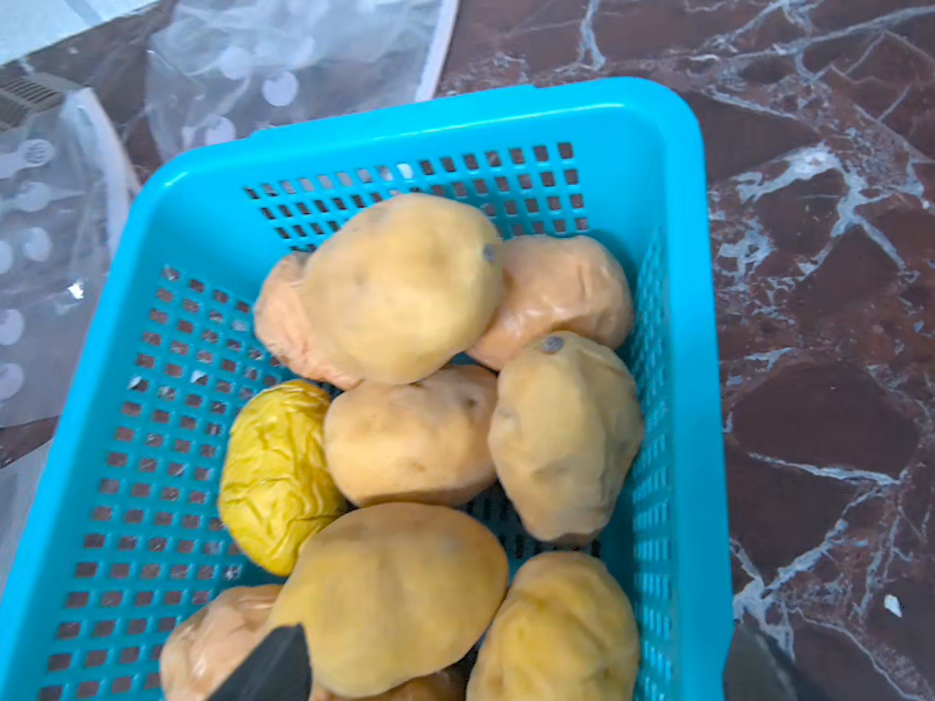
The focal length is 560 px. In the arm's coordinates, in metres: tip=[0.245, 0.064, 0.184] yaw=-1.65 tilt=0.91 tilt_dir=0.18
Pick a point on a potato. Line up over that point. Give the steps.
Potato: pixel (560, 652)
Where the gripper would land: (618, 619)
Gap right in the image ≈ -0.018 m
Gap up in the image ≈ -0.008 m
Image right, in the arm's axes = (cos(yaw), sin(yaw)) = (cos(-1.65), sin(-1.65)) = (-0.079, -0.997)
Image up, in the arm's axes = (-sin(yaw), cos(yaw)) = (0.997, -0.079)
Move = gap right × image right + gap up × image up = -0.018 × (-0.079, -0.997) + (-0.008) × (0.997, -0.079) = (-0.007, 0.019) m
Target = tip + move = (0.245, 0.064) + (-0.007, 0.019) = (0.238, 0.083) m
Length of the move = √((-0.007)² + 0.019²) = 0.02025 m
Lined up to begin with (within 0.02 m)? 0.02025 ≥ 0.02, so no
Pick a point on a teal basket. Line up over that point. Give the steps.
Teal basket: pixel (582, 157)
Where the gripper would land: (618, 619)
Gap right in the image ≈ 0.001 m
Gap up in the image ≈ 0.168 m
Image right, in the arm's axes = (cos(yaw), sin(yaw)) = (cos(-1.65), sin(-1.65)) = (-0.079, -0.997)
Image up, in the arm's axes = (-sin(yaw), cos(yaw)) = (0.997, -0.079)
Move = gap right × image right + gap up × image up = 0.001 × (-0.079, -0.997) + 0.168 × (0.997, -0.079) = (0.167, -0.014) m
Target = tip + move = (0.245, 0.064) + (0.167, -0.014) = (0.412, 0.050) m
Length of the move = √(0.167² + (-0.014)²) = 0.168 m
Lined up to begin with (within 0.02 m)? 0.168 ≥ 0.02, so no
